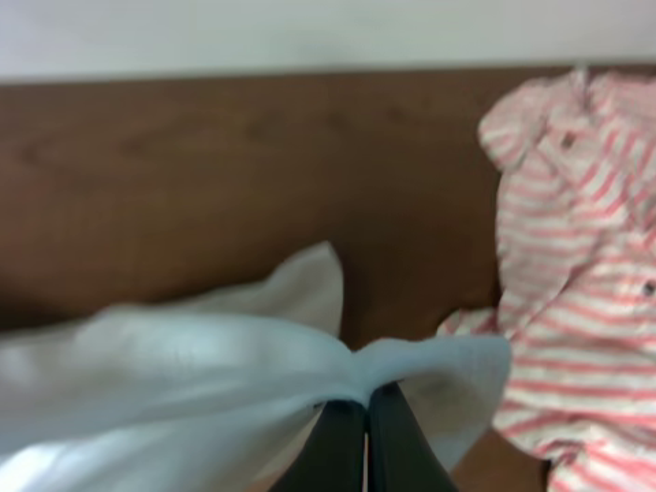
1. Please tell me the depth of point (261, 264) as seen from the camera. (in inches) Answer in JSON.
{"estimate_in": 17.6}
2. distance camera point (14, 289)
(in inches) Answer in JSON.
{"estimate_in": 17.2}
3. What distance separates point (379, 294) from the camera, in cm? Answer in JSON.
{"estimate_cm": 43.4}
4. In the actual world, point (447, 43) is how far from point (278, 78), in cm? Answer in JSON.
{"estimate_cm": 21.4}
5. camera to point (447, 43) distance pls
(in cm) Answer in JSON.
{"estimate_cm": 53.4}
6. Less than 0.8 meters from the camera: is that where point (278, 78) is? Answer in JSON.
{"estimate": true}
